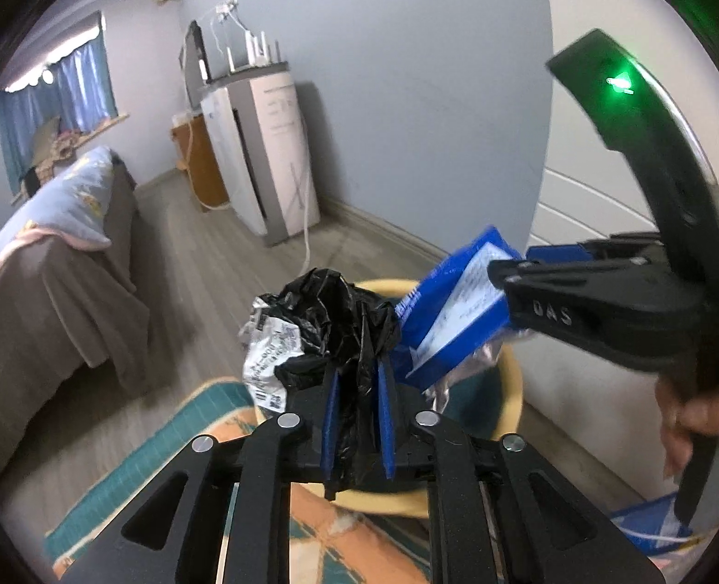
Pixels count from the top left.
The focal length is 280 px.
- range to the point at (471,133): 17.4 inches
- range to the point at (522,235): 18.8 inches
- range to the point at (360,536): 6.7 inches
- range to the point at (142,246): 45.4 inches
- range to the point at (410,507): 6.3 inches
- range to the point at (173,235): 45.7 inches
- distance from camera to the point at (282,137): 29.7 inches
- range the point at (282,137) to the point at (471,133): 22.4 inches
